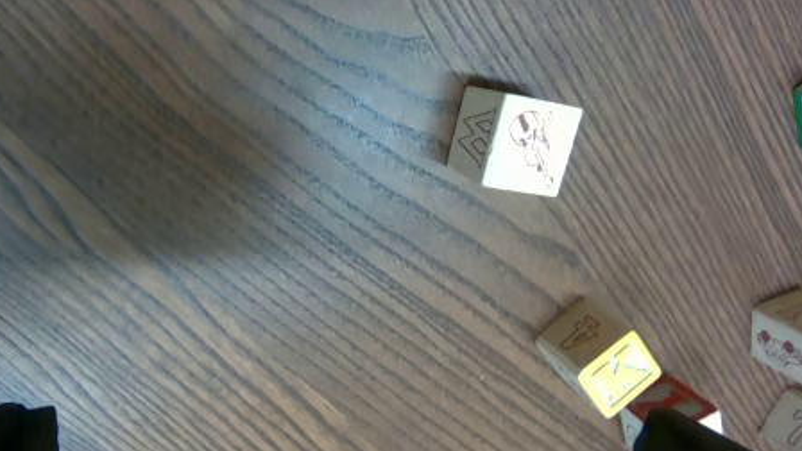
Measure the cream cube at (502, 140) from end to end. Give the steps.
Actual size ≈ 3.8 cm
Endpoints: (455, 131), (567, 154)
Size in the image = sqrt((567 - 455)^2 + (154 - 131)^2) = 114 px
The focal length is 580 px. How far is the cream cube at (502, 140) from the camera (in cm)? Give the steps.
Distance = focal length * actual size / size in the image = 580 * 3.8 / 114 = 19.3 cm
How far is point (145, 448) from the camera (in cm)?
22.8
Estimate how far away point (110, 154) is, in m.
0.191
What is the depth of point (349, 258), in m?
0.222
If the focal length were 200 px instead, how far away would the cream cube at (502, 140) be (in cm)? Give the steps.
Distance = focal length * actual size / size in the image = 200 * 3.8 / 114 = 6.7 cm
